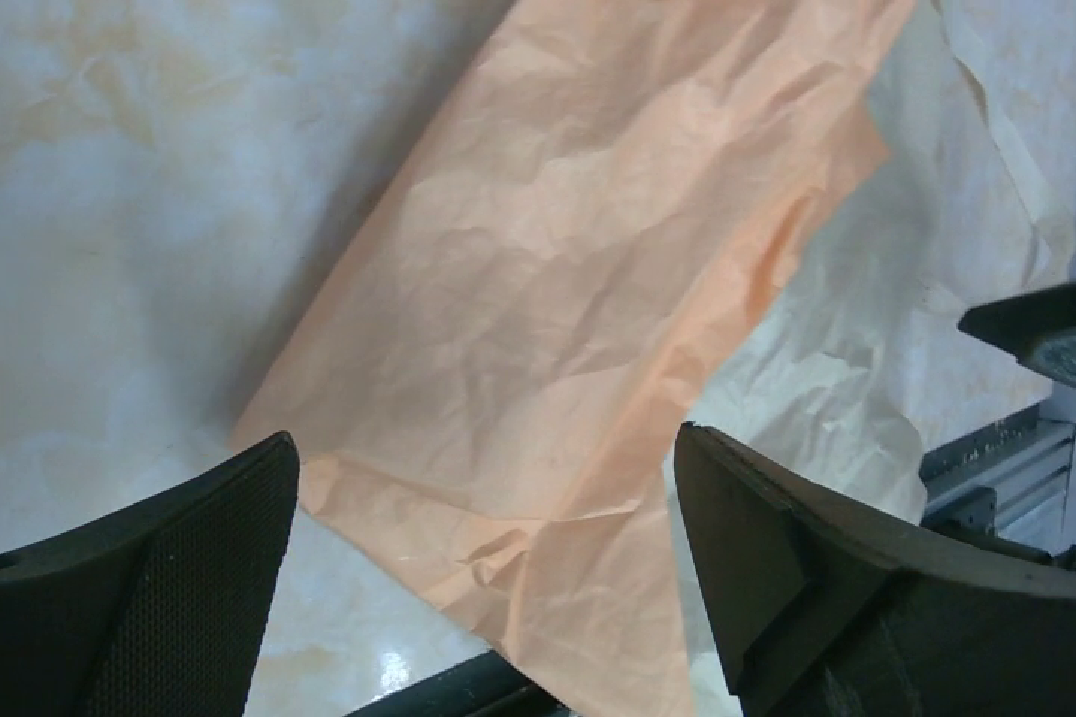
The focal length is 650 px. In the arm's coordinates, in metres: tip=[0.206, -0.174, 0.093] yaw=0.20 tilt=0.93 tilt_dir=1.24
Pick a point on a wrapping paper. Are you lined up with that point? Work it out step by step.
Wrapping paper: at (649, 142)
Spot straight below the gripper: (379, 402)
Offset right in the image ~ 0.087 m
Offset up in the image ~ 0.085 m
Image right, in the arm's axes = (cos(yaw), sin(yaw)) = (cos(0.20), sin(0.20)) = (0.980, 0.199)
Image up, in the arm's axes = (-sin(yaw), cos(yaw)) = (-0.199, 0.980)
Move = offset right * image right + offset up * image up = 0.087 * (0.980, 0.199) + 0.085 * (-0.199, 0.980) = (0.068, 0.101) m
Goal = tip + move = (0.206, -0.174) + (0.068, 0.101) = (0.274, -0.073) m
Distance to move = sqrt(0.068**2 + 0.101**2) = 0.122 m
Lined up (within 0.02 m)? 0.122 >= 0.02, so no
